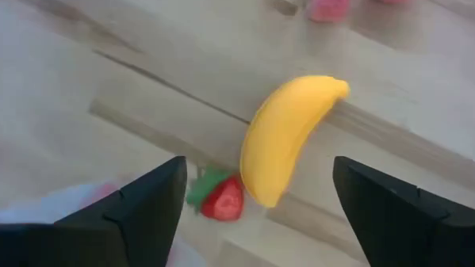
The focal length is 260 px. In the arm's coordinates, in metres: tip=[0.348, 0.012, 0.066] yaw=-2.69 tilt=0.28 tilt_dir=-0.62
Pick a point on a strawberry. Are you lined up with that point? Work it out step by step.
Strawberry: at (222, 200)
Where the gripper would land: (272, 147)
Offset right in the image ≈ -0.032 m
Offset up in the image ≈ -0.037 m
Image right, in the arm's axes = (cos(yaw), sin(yaw)) = (cos(-2.69), sin(-2.69)) = (-0.900, -0.436)
Image up, in the arm's axes = (-sin(yaw), cos(yaw)) = (0.436, -0.900)
Move = offset right × image right + offset up × image up = -0.032 × (-0.900, -0.436) + (-0.037) × (0.436, -0.900) = (0.013, 0.047) m
New position = tip + move = (0.348, 0.012) + (0.013, 0.047) = (0.361, 0.059) m
Distance to move = √(0.013² + 0.047²) = 0.049 m
Lined up (within 0.02 m)? 0.049 ≥ 0.02, so no
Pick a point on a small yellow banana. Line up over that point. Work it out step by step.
Small yellow banana: at (288, 136)
Where the gripper would land: (272, 147)
Offset right in the image ≈ 0.008 m
Offset up in the image ≈ 0.006 m
Image right, in the arm's axes = (cos(yaw), sin(yaw)) = (cos(-2.69), sin(-2.69)) = (-0.900, -0.436)
Image up, in the arm's axes = (-sin(yaw), cos(yaw)) = (0.436, -0.900)
Move = offset right × image right + offset up × image up = 0.008 × (-0.900, -0.436) + 0.006 × (0.436, -0.900) = (-0.005, -0.009) m
New position = tip + move = (0.348, 0.012) + (-0.005, -0.009) = (0.343, 0.003) m
Distance to move = √((-0.005)² + (-0.009)²) = 0.010 m
Lined up to begin with (within 0.02 m)? 0.010 < 0.02, so yes
